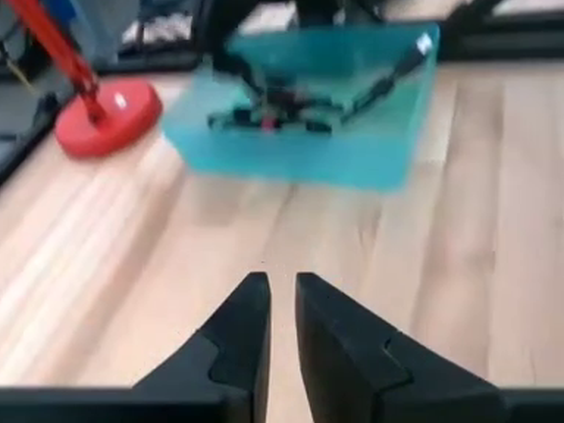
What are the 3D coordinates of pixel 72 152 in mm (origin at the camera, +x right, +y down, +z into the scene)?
(-269, -76, 590)

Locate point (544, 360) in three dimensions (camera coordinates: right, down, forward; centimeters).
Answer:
(16.9, 9.7, 32.0)

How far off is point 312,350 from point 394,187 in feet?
1.214

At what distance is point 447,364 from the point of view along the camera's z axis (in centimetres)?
6.7

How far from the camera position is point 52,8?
2.982 m

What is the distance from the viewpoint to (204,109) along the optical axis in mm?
547

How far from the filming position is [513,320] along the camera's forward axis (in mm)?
341

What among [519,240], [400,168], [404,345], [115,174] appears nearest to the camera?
[404,345]

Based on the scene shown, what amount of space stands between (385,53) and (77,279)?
16.11 inches

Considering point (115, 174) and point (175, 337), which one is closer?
point (175, 337)

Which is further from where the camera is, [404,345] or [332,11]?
[332,11]

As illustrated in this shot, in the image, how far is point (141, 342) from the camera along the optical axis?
389 mm

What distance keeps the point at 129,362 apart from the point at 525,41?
1.689 ft

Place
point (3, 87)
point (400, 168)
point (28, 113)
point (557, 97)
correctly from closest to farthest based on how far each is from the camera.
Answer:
1. point (400, 168)
2. point (557, 97)
3. point (28, 113)
4. point (3, 87)

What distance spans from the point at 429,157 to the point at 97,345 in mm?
348

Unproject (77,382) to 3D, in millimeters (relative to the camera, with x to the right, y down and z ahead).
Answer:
(-168, 140, 374)

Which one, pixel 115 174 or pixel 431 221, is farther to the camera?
pixel 115 174

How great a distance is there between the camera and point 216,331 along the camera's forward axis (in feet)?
0.246

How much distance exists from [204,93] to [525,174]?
1.119ft

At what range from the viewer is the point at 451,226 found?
0.406 metres

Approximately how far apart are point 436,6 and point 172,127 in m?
0.401

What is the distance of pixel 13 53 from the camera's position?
8.740 ft

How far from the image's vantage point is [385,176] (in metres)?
0.436
